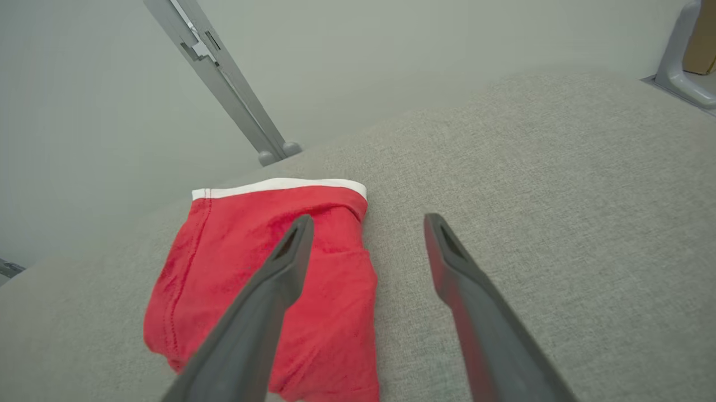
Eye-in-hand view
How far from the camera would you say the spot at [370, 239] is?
23.3 centimeters
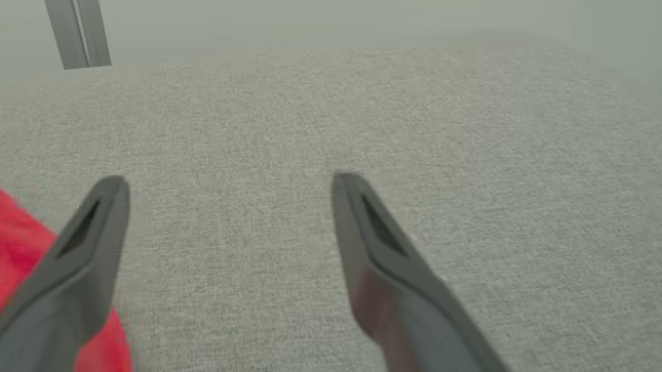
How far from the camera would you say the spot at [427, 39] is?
50.9 centimeters
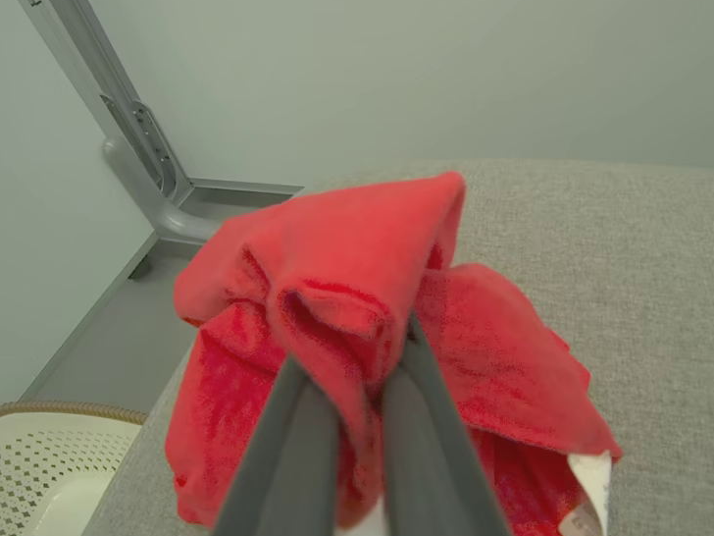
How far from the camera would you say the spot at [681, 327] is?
21.0 centimeters
